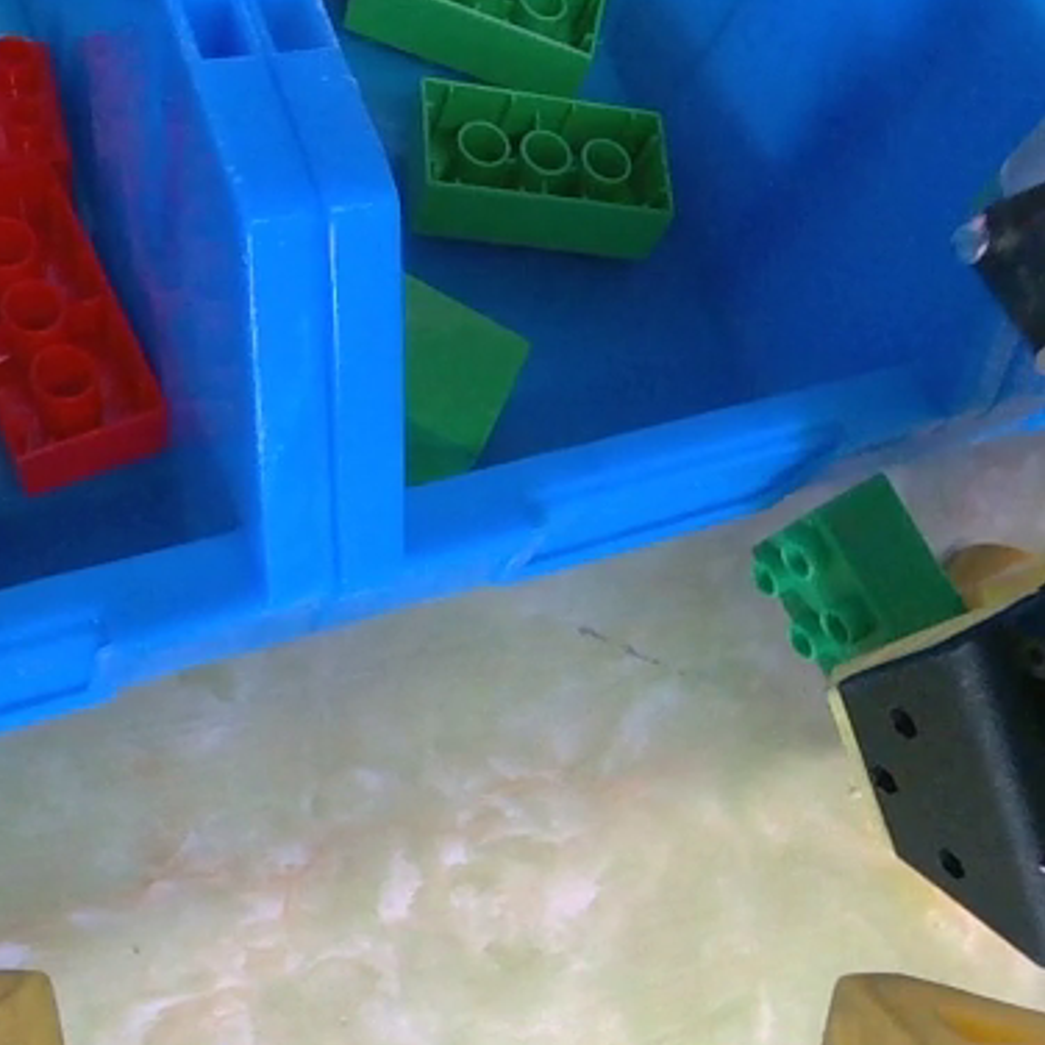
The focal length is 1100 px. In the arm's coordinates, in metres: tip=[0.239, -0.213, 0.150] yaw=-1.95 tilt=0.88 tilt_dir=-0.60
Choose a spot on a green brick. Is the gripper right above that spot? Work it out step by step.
Green brick: pixel (857, 579)
Where the gripper would land: (265, 985)
Gap right in the image: about 0.112 m
Gap up in the image: about 0.081 m
Image right, in the arm's axes = (cos(yaw), sin(yaw)) = (cos(-1.95), sin(-1.95)) = (-0.370, -0.929)
Image up, in the arm's axes = (-sin(yaw), cos(yaw)) = (0.929, -0.370)
Move = gap right * image right + gap up * image up = 0.112 * (-0.370, -0.929) + 0.081 * (0.929, -0.370) = (0.034, -0.134) m
New position = tip + move = (0.239, -0.213) + (0.034, -0.134) = (0.273, -0.347) m
Distance to move = sqrt(0.034^2 + (-0.134)^2) = 0.138 m
Lined up (within 0.02 m)? 0.138 >= 0.02, so no
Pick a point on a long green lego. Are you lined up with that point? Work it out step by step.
Long green lego: pixel (543, 173)
Where the gripper would land: (265, 985)
Gap right in the image: about 0.052 m
Gap up in the image: about 0.190 m
Image right, in the arm's axes = (cos(yaw), sin(yaw)) = (cos(-1.95), sin(-1.95)) = (-0.370, -0.929)
Image up, in the arm's axes = (-sin(yaw), cos(yaw)) = (0.929, -0.370)
Move = gap right * image right + gap up * image up = 0.052 * (-0.370, -0.929) + 0.190 * (0.929, -0.370) = (0.157, -0.119) m
New position = tip + move = (0.239, -0.213) + (0.157, -0.119) = (0.396, -0.332) m
Distance to move = sqrt(0.157^2 + (-0.119)^2) = 0.197 m
Lined up (within 0.02 m)? 0.197 >= 0.02, so no
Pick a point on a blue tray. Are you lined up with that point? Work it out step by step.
Blue tray: pixel (801, 329)
Where the gripper would land: (265, 985)
Gap right in the image: about 0.117 m
Gap up in the image: about 0.153 m
Image right, in the arm's axes = (cos(yaw), sin(yaw)) = (cos(-1.95), sin(-1.95)) = (-0.370, -0.929)
Image up, in the arm's axes = (-sin(yaw), cos(yaw)) = (0.929, -0.370)
Move = gap right * image right + gap up * image up = 0.117 * (-0.370, -0.929) + 0.153 * (0.929, -0.370) = (0.099, -0.165) m
New position = tip + move = (0.239, -0.213) + (0.099, -0.165) = (0.338, -0.378) m
Distance to move = sqrt(0.099^2 + (-0.165)^2) = 0.192 m
Lined up (within 0.02 m)? 0.192 >= 0.02, so no
